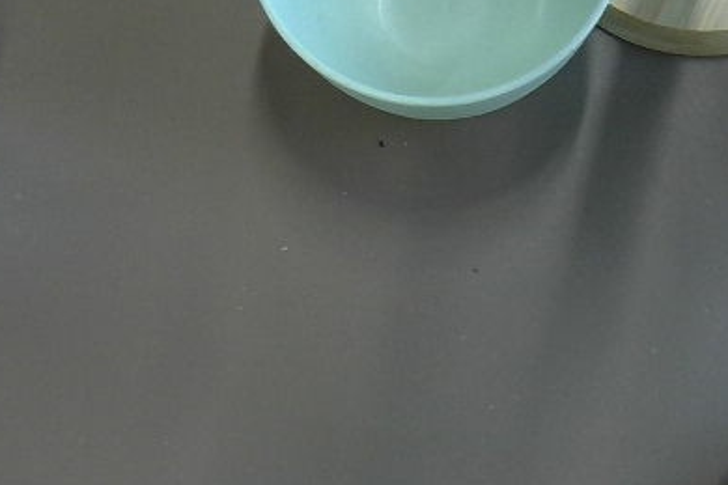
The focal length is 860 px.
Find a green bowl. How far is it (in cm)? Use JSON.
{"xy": [434, 21], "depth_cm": 34.9}
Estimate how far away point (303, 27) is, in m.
0.315
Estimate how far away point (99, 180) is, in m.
0.357
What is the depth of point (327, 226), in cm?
35.2
